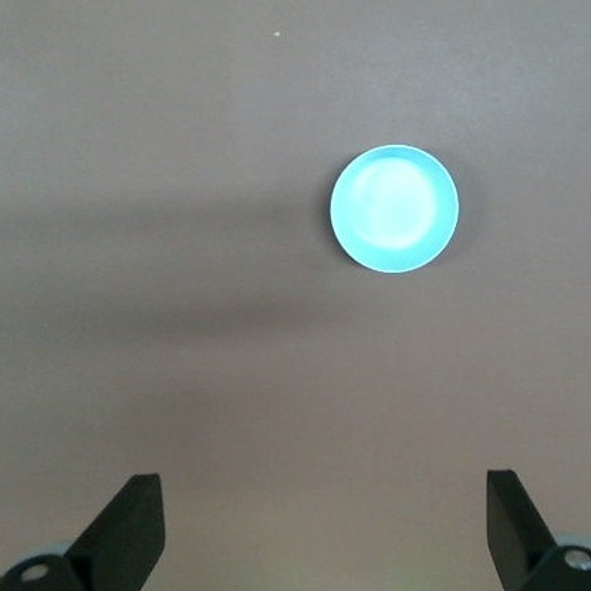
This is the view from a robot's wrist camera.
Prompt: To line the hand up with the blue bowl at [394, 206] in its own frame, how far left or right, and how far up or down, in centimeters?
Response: 4.8 to the right, 8.8 up

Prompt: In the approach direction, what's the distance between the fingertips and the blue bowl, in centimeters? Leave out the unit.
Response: 40.4

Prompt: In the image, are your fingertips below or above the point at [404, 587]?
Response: above

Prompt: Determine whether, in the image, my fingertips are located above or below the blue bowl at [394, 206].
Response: below

